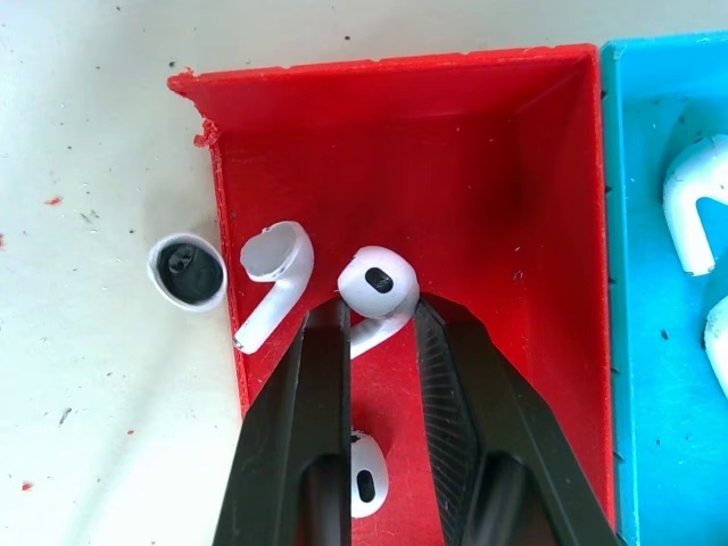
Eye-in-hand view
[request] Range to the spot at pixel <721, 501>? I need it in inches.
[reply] 5.3 in
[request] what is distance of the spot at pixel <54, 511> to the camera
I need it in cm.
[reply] 13.0 cm
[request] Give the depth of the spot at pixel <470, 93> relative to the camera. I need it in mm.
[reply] 99 mm
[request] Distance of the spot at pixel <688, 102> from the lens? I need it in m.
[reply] 0.120 m
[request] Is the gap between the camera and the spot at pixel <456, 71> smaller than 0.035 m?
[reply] no
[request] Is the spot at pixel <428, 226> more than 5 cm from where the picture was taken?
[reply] yes
